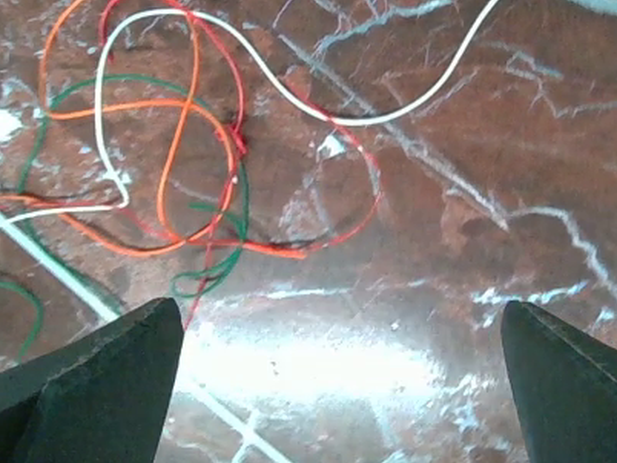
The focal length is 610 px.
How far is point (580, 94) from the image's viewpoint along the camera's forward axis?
0.258 m

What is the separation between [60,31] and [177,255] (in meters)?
0.122

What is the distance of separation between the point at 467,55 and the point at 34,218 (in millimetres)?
236

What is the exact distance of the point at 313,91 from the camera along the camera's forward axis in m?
0.281

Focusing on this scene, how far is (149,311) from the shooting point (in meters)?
0.131

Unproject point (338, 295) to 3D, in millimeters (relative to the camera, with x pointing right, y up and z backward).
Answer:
(15, -32, -305)

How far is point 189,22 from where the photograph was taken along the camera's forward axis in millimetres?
283

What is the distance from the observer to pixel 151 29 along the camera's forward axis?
28.8 cm

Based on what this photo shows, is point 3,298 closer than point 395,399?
No

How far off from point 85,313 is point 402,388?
17.8 cm

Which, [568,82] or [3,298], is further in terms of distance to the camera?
[3,298]

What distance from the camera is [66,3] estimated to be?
29.3cm

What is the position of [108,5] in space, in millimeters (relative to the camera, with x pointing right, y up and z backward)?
(-94, 106, -288)

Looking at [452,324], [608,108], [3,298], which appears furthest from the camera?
[3,298]

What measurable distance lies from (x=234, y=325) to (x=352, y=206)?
0.301 feet

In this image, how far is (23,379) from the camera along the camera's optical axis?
94 mm

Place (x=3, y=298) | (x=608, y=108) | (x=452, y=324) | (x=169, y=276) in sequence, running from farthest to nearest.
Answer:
(x=3, y=298) > (x=169, y=276) > (x=452, y=324) > (x=608, y=108)

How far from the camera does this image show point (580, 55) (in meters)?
0.254

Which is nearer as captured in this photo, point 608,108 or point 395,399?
point 608,108

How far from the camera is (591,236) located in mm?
273

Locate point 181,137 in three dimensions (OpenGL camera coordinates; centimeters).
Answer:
(-6.2, 4.6, -29.9)

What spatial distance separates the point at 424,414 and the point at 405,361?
0.033 metres

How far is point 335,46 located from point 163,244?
0.436 ft
